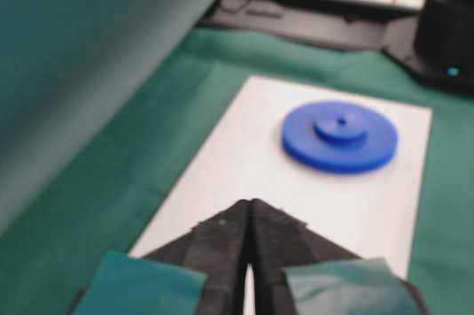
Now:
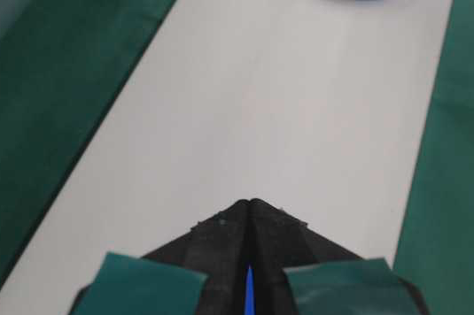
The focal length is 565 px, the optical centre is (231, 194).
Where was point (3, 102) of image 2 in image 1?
[22, 263]
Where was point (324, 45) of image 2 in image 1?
[312, 213]
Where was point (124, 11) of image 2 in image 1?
[134, 187]
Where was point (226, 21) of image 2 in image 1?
[224, 194]
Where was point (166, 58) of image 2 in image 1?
[170, 225]
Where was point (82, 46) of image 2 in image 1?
[96, 215]
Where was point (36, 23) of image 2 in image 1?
[57, 196]
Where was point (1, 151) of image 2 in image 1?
[16, 307]
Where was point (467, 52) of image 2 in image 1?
[439, 218]
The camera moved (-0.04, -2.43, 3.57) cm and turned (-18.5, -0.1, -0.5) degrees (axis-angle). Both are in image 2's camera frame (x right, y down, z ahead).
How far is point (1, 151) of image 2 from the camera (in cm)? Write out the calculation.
Match in image 1: (16, 307)
Lens distortion: small
Without the rotation = (16, 307) rotated by (18.5, 0.1, 0.5) degrees = (19, 121)
Shift in y = 121 − 151 = -30 px
Pixels from centre = 121 − 194 = -73 px
Depth = (focal length × move down − pixels from centre × move ahead) ÷ shift = (565 × (-2.43) − (-73) × 3.57) ÷ (-30) = (-1372.95 − (-260.61)) ÷ (-30) = -1112.34 ÷ (-30) = 37.1 cm
